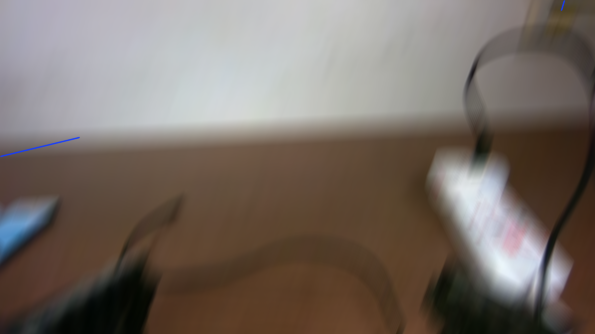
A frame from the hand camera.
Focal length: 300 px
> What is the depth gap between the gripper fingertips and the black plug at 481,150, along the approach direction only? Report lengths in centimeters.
The approach-axis offset between the TCP and the black plug at 481,150 is 24.8 centimeters.
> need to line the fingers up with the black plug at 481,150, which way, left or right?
The side of the gripper that the black plug at 481,150 is on is the right.
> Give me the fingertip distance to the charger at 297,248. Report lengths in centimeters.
From the fingertips, the distance to the charger at 297,248 comes to 24.7 centimeters.
